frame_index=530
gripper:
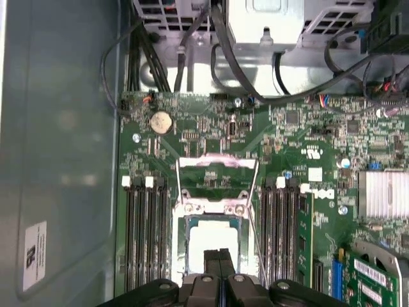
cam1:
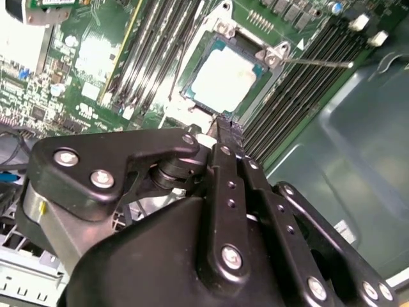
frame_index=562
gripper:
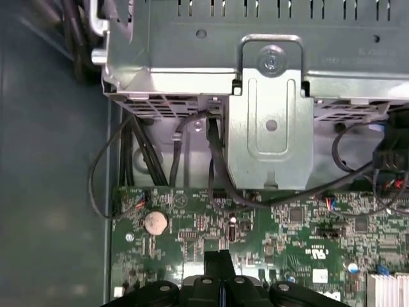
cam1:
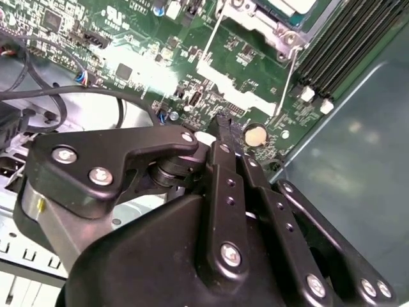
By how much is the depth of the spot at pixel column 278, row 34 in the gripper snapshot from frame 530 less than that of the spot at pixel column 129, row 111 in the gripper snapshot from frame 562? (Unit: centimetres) 5.1 cm.
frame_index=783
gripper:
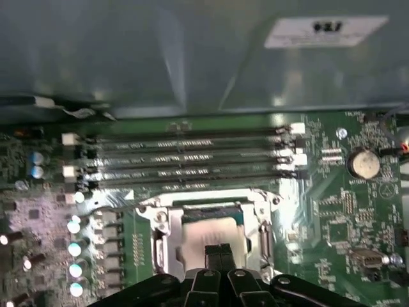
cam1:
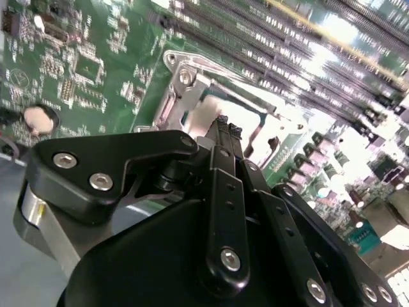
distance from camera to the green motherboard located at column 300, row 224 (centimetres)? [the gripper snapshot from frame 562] 22.2 cm.
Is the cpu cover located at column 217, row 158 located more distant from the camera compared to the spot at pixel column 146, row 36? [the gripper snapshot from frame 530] No.
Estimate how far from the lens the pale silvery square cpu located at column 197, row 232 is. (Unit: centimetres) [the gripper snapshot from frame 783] 17.0 cm.
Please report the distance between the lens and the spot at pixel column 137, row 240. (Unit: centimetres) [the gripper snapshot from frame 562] 22.3 cm.
